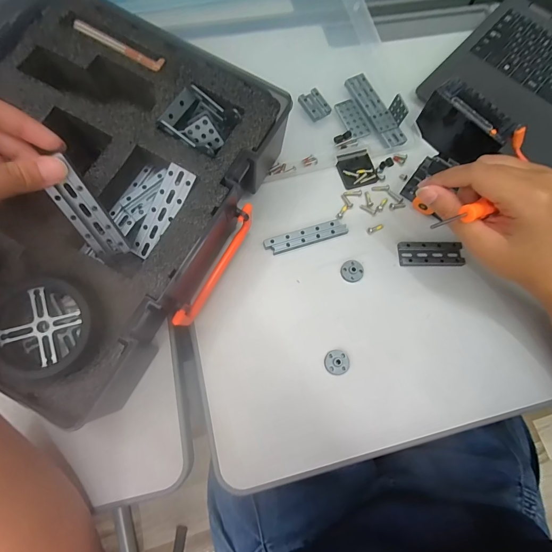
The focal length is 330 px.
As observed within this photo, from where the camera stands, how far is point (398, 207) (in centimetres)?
35.2

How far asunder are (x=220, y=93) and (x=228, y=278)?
6.44 inches

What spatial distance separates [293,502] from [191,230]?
33.9cm

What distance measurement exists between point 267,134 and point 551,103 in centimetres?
36.2

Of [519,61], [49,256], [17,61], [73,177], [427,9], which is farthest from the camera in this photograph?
[427,9]

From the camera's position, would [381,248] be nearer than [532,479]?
Yes

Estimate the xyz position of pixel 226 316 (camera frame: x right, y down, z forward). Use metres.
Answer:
(-0.046, 0.038, 0.314)

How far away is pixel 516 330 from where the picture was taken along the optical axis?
1.053ft

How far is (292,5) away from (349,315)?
40.8cm

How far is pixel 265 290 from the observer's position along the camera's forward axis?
12.76 inches

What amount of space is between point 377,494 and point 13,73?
22.13 inches

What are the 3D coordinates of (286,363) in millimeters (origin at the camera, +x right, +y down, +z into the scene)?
(10, 82, 311)

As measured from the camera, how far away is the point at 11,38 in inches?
11.04

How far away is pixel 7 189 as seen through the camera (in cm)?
19.1

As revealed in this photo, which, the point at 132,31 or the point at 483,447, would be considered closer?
the point at 132,31

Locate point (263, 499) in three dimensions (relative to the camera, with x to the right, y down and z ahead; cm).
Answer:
(-1.5, 26.8, 40.0)

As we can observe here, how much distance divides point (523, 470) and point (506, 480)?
0.024 metres

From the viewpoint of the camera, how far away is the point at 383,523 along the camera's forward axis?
30.9 centimetres

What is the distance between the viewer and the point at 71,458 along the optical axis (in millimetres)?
270

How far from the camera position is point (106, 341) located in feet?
0.772

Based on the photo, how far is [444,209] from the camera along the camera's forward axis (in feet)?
0.846

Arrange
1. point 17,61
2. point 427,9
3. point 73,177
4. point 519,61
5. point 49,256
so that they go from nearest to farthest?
point 73,177, point 49,256, point 17,61, point 519,61, point 427,9

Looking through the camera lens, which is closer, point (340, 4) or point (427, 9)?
point (340, 4)
